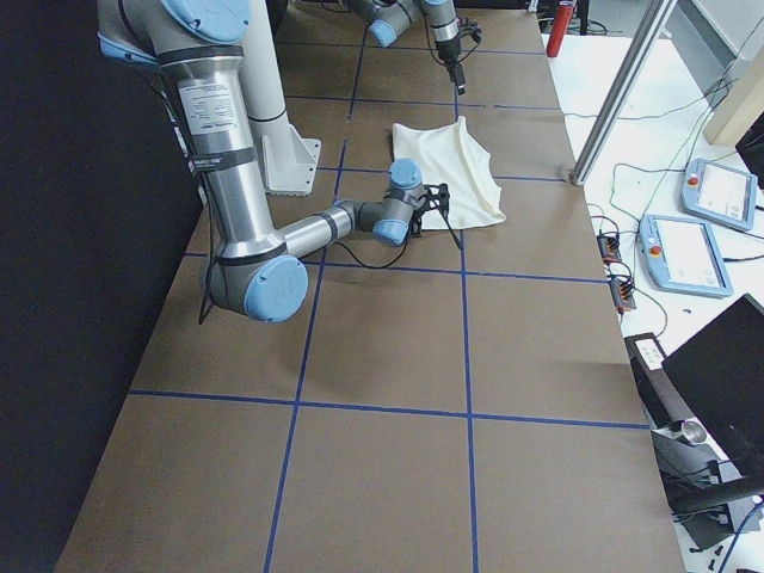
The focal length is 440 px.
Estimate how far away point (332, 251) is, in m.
1.27
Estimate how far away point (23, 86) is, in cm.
72.4
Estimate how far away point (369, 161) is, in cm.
150.1
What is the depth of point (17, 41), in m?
0.70
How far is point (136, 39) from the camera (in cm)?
62.2
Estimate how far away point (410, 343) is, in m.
1.11
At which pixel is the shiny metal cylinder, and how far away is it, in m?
(691, 430), 1.063 m
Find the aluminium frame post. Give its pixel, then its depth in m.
(653, 20), 1.018 m
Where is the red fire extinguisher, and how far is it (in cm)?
(562, 22), 196.0 cm
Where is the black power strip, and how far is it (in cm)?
(622, 289), 128.2 cm
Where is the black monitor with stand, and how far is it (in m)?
(720, 371), 0.864 m
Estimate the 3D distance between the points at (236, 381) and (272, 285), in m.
0.46
